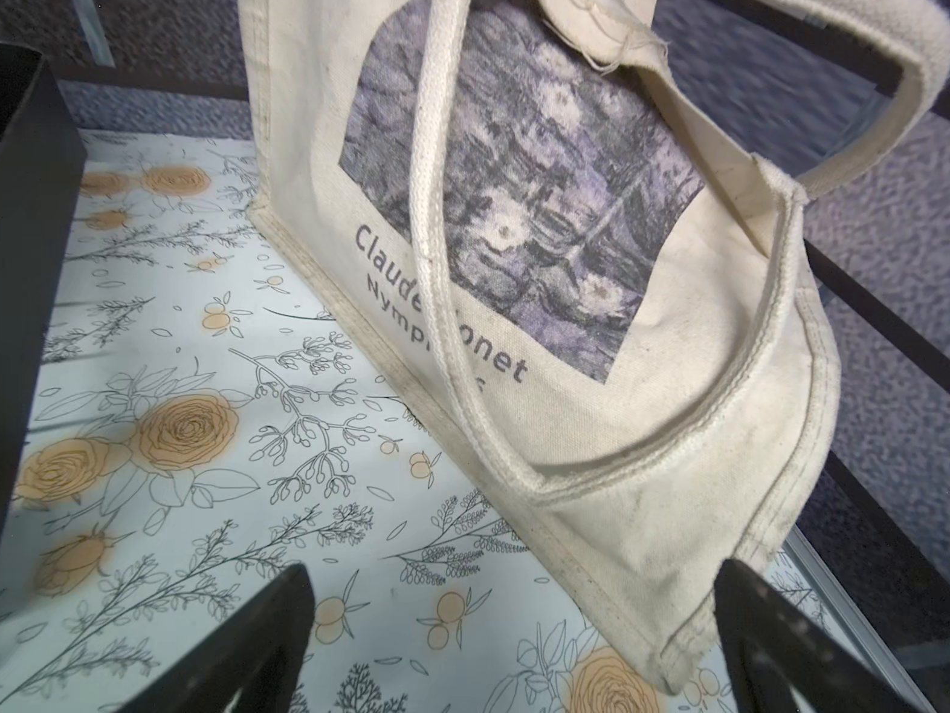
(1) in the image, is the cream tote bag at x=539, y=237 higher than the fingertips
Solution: yes
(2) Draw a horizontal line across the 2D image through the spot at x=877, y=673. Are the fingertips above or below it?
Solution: above
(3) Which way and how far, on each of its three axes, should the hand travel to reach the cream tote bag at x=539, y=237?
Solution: right 1.2 cm; up 4.7 cm; forward 13.6 cm
